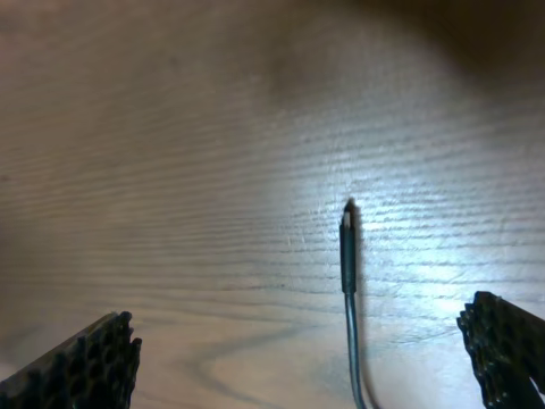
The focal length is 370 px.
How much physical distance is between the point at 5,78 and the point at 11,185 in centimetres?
6.7

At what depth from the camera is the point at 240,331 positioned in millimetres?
214

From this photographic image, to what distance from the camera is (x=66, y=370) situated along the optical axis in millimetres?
70

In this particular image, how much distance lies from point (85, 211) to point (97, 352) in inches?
6.23

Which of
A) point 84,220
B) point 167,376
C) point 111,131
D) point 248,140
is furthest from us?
point 167,376

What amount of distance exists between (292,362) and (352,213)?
103 millimetres

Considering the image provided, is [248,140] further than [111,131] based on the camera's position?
No

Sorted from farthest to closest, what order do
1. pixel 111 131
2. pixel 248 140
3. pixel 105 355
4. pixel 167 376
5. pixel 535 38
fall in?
pixel 167 376 > pixel 111 131 > pixel 248 140 > pixel 535 38 > pixel 105 355

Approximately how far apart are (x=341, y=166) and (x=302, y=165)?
1.7 cm

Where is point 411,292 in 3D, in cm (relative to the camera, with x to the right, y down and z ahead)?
(6.3, 4.0, 16.5)

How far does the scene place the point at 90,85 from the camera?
7.08 inches

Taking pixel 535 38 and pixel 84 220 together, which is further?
pixel 84 220

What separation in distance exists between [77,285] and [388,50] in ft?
0.776

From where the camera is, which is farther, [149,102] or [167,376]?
[167,376]

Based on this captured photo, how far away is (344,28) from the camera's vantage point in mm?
131

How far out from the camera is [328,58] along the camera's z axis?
0.450 ft

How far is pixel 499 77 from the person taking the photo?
121mm

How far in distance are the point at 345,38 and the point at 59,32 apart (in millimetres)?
134

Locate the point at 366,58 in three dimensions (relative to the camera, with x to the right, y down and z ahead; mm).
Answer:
(34, -53, 133)

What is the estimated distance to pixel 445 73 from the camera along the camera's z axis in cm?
12.6

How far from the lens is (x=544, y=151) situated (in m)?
0.124

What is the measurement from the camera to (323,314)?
18.8cm

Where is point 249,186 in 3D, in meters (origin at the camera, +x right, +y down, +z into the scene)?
(-0.011, -0.008, 0.172)
